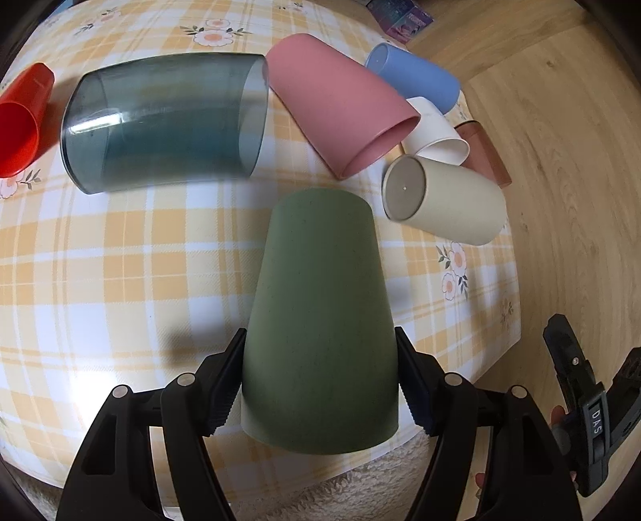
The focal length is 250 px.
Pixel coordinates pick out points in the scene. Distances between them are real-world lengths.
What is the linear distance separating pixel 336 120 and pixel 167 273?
124mm

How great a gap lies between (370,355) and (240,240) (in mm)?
93

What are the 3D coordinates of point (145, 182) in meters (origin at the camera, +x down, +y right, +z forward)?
(-0.042, -0.086, 0.095)

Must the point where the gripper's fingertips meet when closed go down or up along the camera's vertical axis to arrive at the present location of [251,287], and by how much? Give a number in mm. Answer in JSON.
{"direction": "up", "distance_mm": 23}

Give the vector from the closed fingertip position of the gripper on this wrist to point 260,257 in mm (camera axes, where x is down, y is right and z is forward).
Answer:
(-40, -33, 7)

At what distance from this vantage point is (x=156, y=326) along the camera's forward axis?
104mm

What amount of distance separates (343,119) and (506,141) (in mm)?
478

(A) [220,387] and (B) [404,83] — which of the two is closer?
(A) [220,387]

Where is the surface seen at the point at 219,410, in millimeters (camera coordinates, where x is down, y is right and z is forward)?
(49, -34, 69)

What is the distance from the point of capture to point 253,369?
0.271ft

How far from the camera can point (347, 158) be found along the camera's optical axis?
0.428 feet

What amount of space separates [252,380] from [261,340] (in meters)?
0.016

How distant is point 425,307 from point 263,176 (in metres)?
0.166

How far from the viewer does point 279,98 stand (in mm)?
161

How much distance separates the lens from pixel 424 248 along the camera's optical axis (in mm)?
210

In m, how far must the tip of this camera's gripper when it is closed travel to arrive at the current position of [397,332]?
0.045

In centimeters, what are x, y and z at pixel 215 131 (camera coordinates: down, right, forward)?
(-5.4, -4.2, 8.2)

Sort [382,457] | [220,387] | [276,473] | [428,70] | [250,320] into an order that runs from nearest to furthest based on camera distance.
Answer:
[220,387] → [250,320] → [276,473] → [382,457] → [428,70]

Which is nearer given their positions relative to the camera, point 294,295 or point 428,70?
point 294,295

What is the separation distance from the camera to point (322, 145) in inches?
5.54

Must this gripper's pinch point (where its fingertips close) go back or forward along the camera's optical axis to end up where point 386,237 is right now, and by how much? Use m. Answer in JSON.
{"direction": "forward", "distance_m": 0.058}

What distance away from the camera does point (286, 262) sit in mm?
93

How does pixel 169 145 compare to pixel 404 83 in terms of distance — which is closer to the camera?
pixel 169 145

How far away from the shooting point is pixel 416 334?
0.190 metres

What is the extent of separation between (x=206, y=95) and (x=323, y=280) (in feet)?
0.282

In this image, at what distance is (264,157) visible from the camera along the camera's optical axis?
148 mm

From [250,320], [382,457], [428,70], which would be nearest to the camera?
[250,320]
